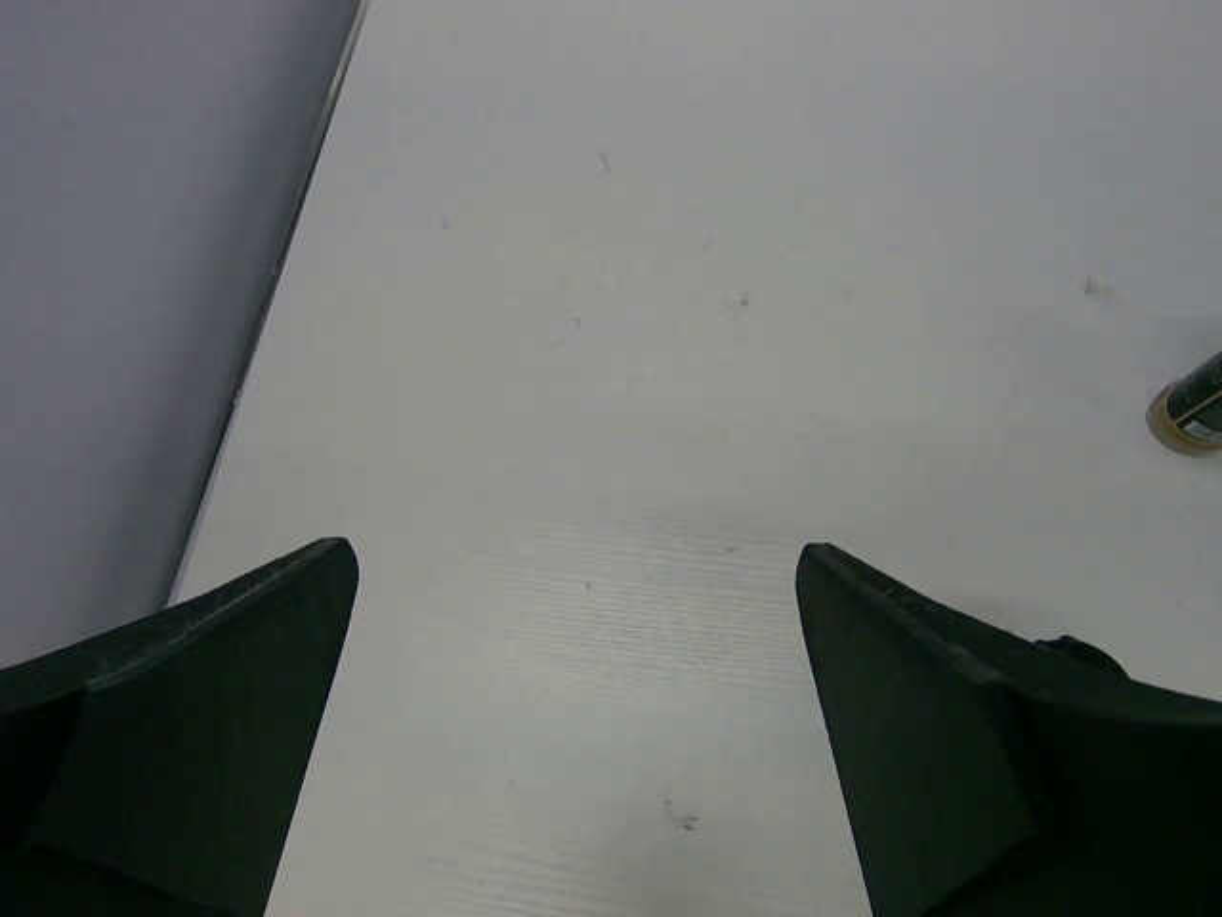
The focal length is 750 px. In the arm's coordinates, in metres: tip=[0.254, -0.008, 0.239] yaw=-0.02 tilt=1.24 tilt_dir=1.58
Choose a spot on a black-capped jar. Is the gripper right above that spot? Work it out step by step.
Black-capped jar: pixel (1188, 405)
Where the gripper would land: (636, 669)
Gap right in the image ≈ 0.267 m
Gap up in the image ≈ 0.117 m
Image right, in the arm's axes = (cos(yaw), sin(yaw)) = (cos(-0.02), sin(-0.02)) = (1.000, -0.020)
Image up, in the arm's axes = (-sin(yaw), cos(yaw)) = (0.020, 1.000)
Move = gap right * image right + gap up * image up = 0.267 * (1.000, -0.020) + 0.117 * (0.020, 1.000) = (0.269, 0.112) m
Goal = tip + move = (0.254, -0.008) + (0.269, 0.112) = (0.523, 0.104) m
Distance to move = sqrt(0.269^2 + 0.112^2) = 0.291 m
Lined up (within 0.02 m)? 0.291 >= 0.02, so no
